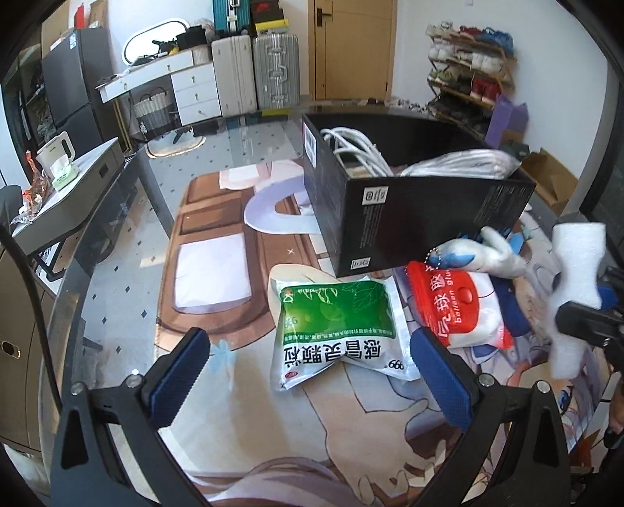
(1) Find the distance between the box at x=410, y=218 and the camera.
Solution: 12.7 cm
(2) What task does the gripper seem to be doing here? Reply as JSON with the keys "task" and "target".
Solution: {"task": "picking up a packet from a table", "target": "green and white packet"}
(3) Give an estimate of the distance between the spot at pixel x=179, y=317 and the box at x=410, y=218.
Solution: 15.6 cm
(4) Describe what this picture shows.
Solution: A gripper with blue pads reaches toward a green and white packet on a table with an illustrated cover, beside a black box of white cables, with suitcases, a vanity desk and a shoe rack in the room behind.
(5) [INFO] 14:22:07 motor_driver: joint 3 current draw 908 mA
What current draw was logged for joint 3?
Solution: The logged current draw for joint 3 was 908 mA.
(6) Depth order question: does the spot at pixel x=454, y=127 come after the spot at pixel x=385, y=310 going away from the camera?
Solution: Yes
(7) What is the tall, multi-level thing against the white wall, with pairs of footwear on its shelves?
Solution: It is a shoe rack.
